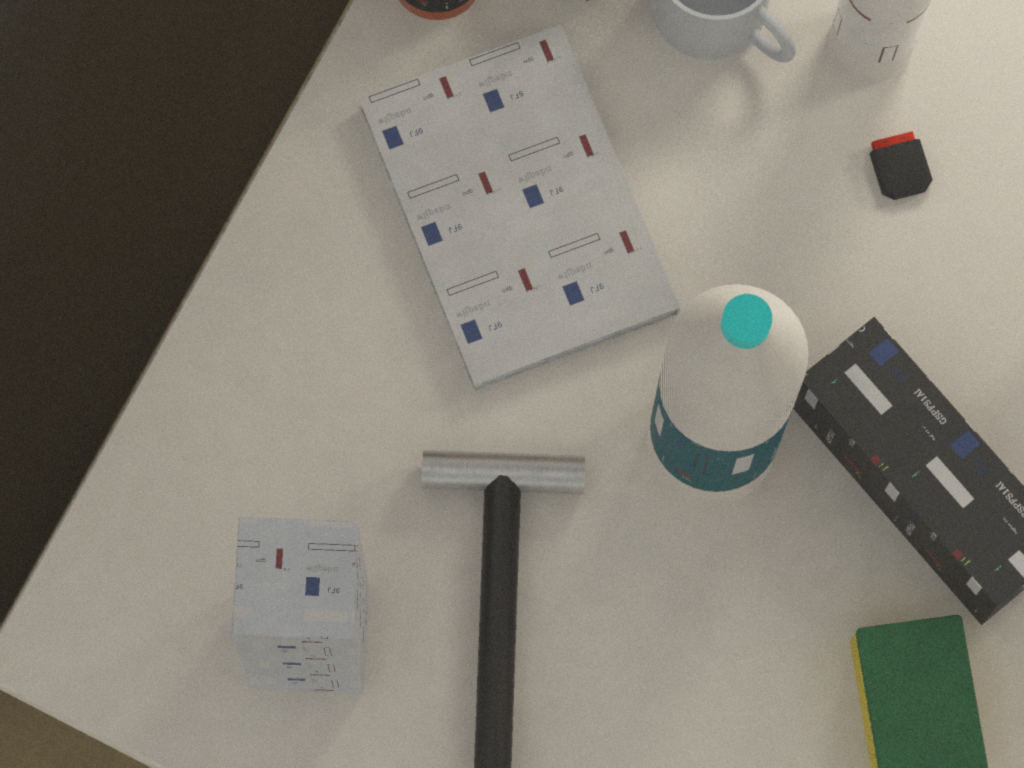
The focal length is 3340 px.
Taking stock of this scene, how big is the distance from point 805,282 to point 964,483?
0.198 meters

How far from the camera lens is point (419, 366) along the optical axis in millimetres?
2300

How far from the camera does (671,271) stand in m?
2.320

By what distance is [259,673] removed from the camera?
2178 mm

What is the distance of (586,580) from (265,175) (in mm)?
364

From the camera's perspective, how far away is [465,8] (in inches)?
93.04

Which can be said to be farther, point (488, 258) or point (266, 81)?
point (266, 81)

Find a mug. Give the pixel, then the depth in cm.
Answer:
(721, 28), 230.1 cm

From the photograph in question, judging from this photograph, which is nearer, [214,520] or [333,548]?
[333,548]

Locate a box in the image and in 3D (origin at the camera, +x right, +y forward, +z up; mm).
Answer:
[920, 465], at (271, 2216, -54)

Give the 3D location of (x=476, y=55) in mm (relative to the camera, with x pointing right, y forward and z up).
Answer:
(-25, 2342, 230)

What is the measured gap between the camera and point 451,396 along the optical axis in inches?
90.36

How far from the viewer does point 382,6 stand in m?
2.368

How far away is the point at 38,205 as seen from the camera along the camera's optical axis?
7.893ft

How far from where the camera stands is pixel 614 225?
2311 mm

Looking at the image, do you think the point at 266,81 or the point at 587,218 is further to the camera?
the point at 266,81

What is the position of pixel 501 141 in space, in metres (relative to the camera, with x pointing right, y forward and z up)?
(-0.007, 2.325, 0.169)

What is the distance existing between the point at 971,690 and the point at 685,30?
497mm

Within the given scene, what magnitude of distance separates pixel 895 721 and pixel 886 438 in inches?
7.37
